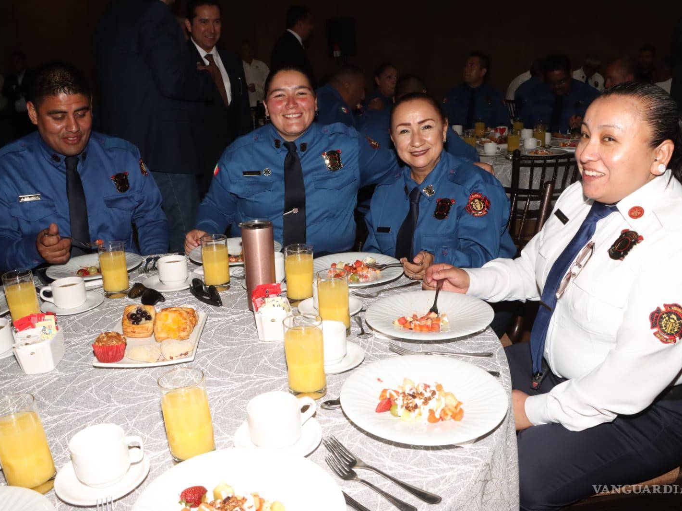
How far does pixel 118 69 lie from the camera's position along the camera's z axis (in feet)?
11.6

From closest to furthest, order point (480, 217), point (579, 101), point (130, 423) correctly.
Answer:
1. point (130, 423)
2. point (480, 217)
3. point (579, 101)

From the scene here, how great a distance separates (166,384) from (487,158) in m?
3.91

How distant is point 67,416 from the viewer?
1180 mm

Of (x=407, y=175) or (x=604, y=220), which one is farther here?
(x=407, y=175)

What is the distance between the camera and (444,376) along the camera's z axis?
1257 mm

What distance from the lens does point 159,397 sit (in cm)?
125

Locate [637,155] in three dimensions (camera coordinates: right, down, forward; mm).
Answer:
(820, -278, 1491)

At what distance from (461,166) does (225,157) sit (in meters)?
1.20

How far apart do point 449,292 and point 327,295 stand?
0.47 metres

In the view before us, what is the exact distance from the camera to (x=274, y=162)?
2717mm

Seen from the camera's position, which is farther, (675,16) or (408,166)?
(675,16)

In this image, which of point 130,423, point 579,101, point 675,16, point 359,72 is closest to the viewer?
point 130,423

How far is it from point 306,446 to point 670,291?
973mm

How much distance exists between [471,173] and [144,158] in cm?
239

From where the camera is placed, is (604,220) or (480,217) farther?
(480,217)

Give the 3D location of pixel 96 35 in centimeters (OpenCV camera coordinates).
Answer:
(-162, -146, 352)

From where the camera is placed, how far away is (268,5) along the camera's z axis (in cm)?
1067

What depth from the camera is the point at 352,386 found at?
3.95 ft

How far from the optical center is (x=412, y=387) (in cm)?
118

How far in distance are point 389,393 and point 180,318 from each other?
2.17ft

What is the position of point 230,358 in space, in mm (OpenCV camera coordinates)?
(-293, 272, 1408)

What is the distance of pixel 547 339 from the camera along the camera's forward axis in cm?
171
